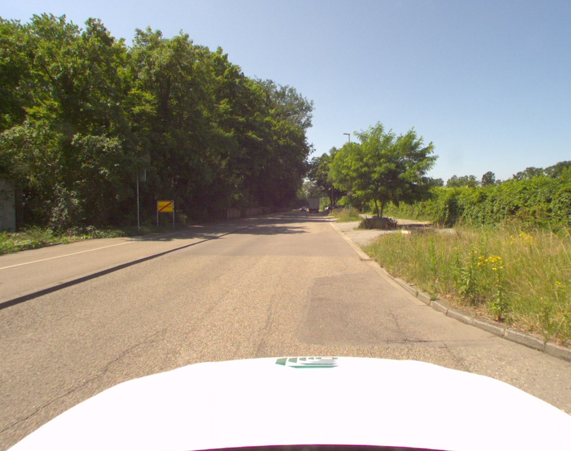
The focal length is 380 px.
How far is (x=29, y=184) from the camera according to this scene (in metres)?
20.2

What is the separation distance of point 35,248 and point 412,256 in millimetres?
12008

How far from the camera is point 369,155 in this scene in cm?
2264

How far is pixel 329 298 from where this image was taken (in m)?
6.20

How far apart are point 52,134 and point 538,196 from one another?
2162cm

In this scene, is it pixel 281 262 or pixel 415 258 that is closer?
pixel 415 258

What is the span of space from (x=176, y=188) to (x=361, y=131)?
45.8 feet

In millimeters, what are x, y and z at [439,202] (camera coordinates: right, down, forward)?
(10996, -1611, 26648)

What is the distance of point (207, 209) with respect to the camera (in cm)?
3513

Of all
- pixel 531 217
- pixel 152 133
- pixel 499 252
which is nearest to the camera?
pixel 499 252

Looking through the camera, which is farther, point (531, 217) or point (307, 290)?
point (531, 217)

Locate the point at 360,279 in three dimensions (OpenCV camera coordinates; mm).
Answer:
(1559, 1087, 7824)

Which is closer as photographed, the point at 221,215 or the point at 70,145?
the point at 70,145

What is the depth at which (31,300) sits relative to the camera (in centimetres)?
636

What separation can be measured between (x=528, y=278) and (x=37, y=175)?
2343cm

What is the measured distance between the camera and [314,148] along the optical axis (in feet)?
212

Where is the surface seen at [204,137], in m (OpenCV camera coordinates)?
(-5.10, -5.60, 24.59)

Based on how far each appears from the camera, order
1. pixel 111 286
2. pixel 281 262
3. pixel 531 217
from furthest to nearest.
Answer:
pixel 531 217 → pixel 281 262 → pixel 111 286

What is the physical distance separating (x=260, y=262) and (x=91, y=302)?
16.2ft

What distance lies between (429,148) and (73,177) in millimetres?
20287

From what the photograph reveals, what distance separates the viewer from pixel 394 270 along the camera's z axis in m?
8.43

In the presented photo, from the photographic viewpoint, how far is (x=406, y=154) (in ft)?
76.2

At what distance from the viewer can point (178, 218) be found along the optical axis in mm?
26623
